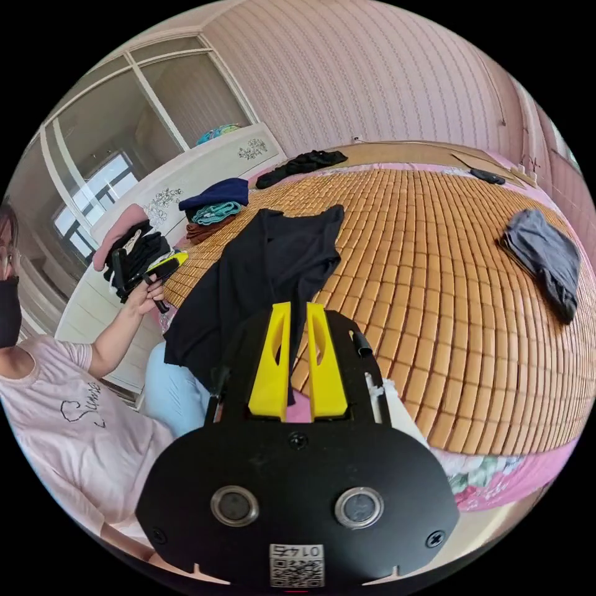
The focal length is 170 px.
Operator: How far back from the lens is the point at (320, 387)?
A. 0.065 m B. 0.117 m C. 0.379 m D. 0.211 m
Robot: A.
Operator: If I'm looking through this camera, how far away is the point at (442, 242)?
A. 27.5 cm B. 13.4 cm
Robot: A.
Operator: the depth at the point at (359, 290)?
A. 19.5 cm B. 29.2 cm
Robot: B.
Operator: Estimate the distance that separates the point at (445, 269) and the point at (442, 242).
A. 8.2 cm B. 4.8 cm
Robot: A.
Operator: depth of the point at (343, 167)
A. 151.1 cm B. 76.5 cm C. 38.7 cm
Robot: B.
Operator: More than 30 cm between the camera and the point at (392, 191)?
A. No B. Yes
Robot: B.
